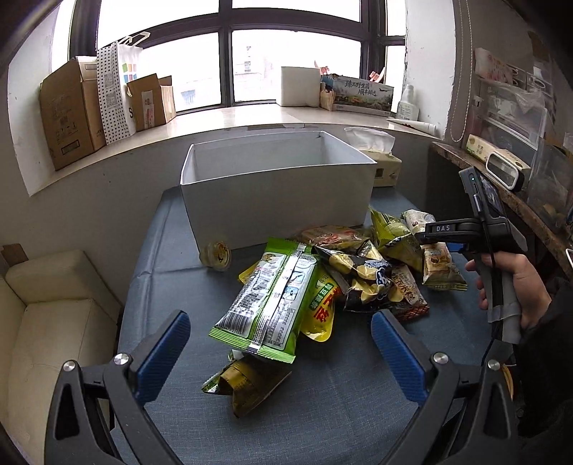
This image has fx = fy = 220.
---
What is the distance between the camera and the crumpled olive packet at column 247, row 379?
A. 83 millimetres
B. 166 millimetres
B.
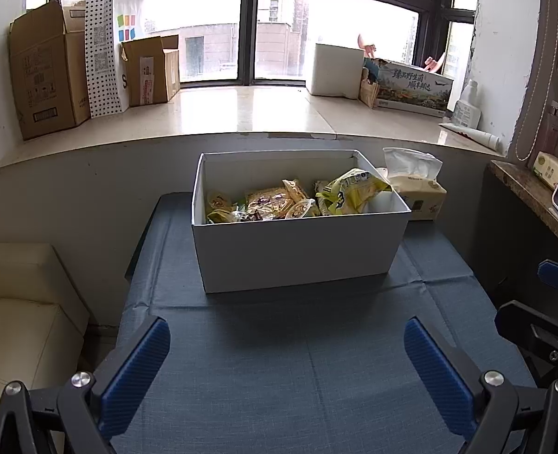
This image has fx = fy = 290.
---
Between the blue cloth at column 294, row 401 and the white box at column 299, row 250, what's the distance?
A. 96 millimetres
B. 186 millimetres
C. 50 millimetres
B.
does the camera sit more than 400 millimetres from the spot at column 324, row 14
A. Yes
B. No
A.
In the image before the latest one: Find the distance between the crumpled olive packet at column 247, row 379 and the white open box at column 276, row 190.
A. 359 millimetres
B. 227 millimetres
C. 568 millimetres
B.
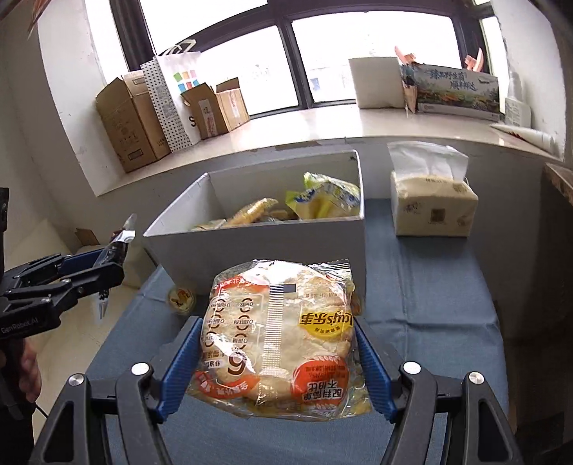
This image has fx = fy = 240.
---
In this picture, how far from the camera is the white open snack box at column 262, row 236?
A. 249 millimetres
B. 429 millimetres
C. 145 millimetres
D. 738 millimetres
A.
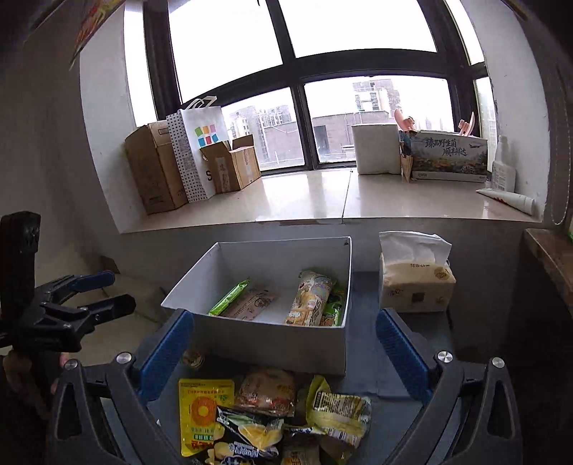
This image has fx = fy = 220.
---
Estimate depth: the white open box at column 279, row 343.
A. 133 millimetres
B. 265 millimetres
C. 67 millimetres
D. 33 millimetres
B.
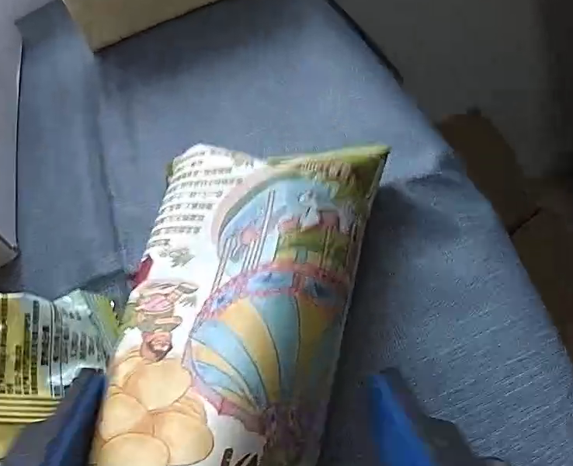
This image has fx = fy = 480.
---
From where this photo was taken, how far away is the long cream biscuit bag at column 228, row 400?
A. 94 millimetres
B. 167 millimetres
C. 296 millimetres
A.
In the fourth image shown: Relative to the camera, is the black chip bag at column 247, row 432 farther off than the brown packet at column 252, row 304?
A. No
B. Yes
A.
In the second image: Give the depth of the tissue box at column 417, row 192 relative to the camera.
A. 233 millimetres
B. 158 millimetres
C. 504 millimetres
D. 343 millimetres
C.
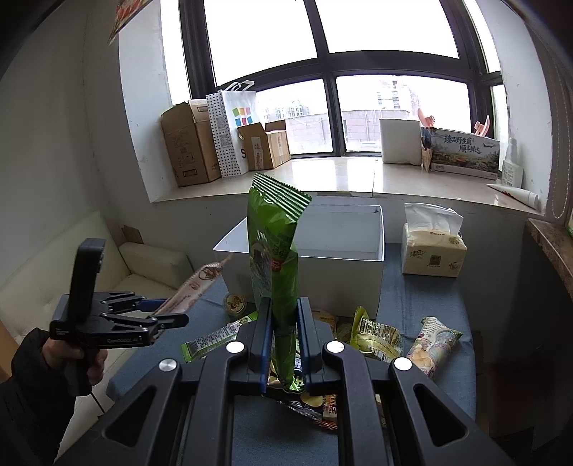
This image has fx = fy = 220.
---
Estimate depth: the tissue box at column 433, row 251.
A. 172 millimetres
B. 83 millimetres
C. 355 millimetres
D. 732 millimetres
C.
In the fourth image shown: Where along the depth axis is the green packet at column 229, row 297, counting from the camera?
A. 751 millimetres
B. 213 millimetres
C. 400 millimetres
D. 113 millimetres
C.
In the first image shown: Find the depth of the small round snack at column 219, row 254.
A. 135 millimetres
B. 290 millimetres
B.
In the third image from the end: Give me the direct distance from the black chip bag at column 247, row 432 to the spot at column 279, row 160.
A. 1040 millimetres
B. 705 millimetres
A.
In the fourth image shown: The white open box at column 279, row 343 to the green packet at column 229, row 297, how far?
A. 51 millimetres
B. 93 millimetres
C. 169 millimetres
C.
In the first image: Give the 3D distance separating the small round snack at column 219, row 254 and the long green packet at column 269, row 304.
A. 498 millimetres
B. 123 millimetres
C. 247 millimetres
B.
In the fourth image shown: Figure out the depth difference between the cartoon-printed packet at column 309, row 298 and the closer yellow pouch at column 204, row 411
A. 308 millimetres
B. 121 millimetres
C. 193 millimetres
B.
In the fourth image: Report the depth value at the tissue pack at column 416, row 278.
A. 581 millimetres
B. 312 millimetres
B.
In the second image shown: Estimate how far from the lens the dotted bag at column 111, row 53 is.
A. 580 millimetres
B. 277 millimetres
A.
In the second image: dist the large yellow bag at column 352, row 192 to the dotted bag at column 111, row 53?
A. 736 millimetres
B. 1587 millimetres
A.
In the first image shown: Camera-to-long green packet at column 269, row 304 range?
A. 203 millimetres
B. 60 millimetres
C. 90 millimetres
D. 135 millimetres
A.
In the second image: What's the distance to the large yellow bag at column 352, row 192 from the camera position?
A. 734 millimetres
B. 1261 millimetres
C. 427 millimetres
C.
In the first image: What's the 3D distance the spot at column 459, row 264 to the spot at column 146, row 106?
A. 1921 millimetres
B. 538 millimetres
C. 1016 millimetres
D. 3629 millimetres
C.
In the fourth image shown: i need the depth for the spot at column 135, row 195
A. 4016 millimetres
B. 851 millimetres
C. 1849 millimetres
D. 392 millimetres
B.
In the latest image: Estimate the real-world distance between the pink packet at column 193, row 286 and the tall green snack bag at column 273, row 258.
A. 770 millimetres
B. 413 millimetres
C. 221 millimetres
C.
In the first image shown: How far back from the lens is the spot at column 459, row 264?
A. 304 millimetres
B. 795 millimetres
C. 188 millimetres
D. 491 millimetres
A.
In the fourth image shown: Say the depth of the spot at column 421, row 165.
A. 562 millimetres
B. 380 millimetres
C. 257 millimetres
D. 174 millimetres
A.
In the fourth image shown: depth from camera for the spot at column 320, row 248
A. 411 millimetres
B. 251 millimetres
A.
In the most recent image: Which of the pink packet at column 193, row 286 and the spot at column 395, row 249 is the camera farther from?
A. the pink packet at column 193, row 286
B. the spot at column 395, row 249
B.
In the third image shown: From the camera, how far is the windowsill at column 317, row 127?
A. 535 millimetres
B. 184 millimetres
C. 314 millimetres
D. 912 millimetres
A.
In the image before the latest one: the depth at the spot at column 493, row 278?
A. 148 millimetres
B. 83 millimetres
A.
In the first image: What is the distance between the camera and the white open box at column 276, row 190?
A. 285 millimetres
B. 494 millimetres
A.
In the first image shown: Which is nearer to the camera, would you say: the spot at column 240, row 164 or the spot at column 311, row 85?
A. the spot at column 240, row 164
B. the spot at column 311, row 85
A.
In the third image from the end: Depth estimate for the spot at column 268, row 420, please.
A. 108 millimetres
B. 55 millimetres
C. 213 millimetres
C.
